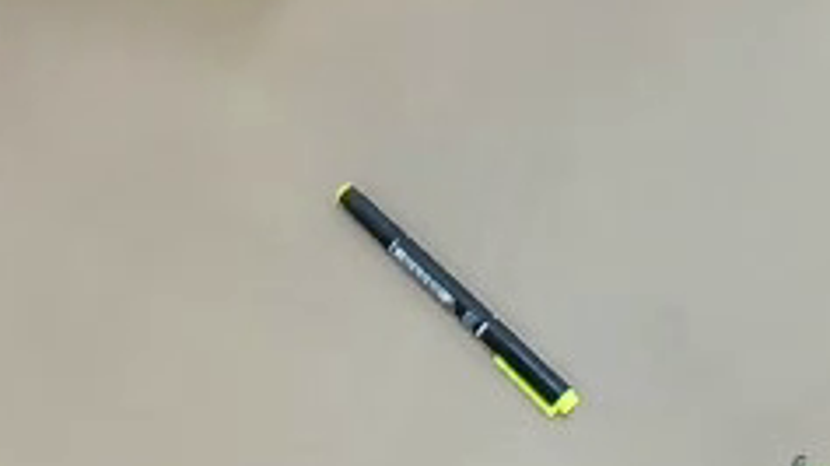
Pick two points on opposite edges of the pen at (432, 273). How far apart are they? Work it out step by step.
Physical span ≈ 13.4 cm
Endpoints: (346, 187), (571, 412)
Span in the image = √((571 - 346)² + (412 - 187)²) = 318 px
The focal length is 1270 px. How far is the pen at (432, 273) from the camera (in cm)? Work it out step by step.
Distance = focal length · physical span / span in the image = 1270 · 13.4 / 318 = 53.5 cm
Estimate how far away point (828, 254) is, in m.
0.515
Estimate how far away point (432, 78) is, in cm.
56.4
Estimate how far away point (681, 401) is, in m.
0.494
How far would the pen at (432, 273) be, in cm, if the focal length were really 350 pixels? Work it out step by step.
Distance = focal length · physical span / span in the image = 350 · 13.4 / 318 = 14.7 cm
